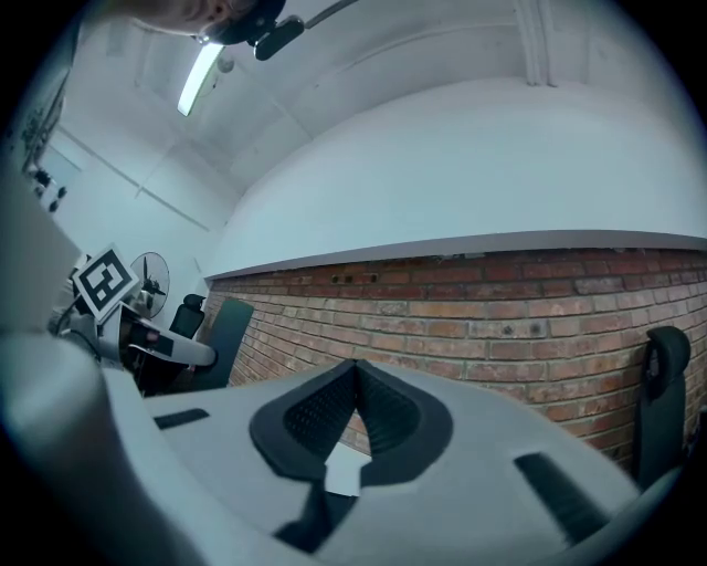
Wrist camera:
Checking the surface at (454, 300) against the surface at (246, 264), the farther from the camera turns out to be the surface at (246, 264).
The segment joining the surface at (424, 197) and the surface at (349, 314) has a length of 50.2 cm.
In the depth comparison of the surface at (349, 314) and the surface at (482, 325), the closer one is the surface at (482, 325).
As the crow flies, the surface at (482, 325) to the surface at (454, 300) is 11.0 cm.
